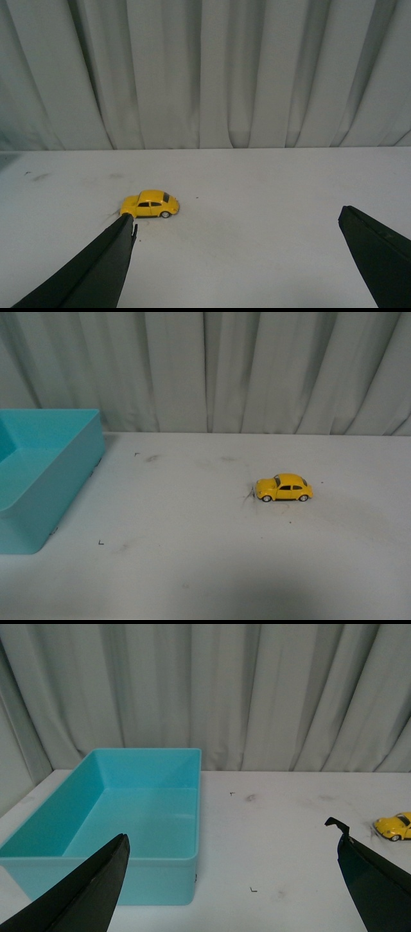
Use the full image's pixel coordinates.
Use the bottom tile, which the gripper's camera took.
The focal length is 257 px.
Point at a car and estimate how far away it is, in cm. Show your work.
Position in the image: (395, 827)
Opposite edges: (391, 816), (391, 841)
Apparent size = 841 - 816 = 25 px
Actual size: about 4.5 cm
Depth = focal length * actual size / apparent size = 257 * 4.5 / 25 = 46.3 cm
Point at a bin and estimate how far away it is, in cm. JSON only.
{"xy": [160, 881], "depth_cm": 32.0}
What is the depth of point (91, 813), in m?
0.53
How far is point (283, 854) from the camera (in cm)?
44.2
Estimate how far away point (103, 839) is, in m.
0.46
